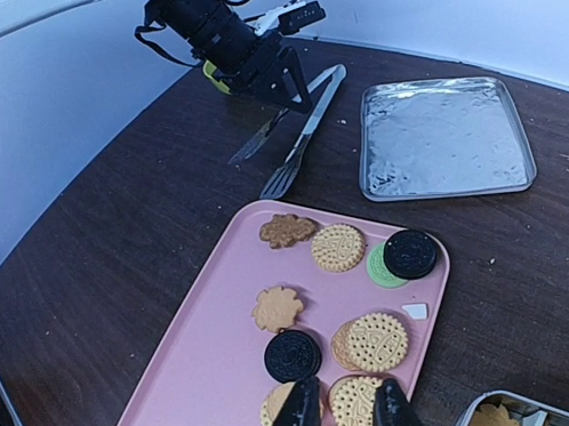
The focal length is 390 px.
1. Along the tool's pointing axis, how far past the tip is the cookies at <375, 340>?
145 millimetres
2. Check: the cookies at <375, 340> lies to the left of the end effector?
no
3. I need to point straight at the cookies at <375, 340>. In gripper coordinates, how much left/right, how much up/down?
25 millimetres right, then 131 millimetres down
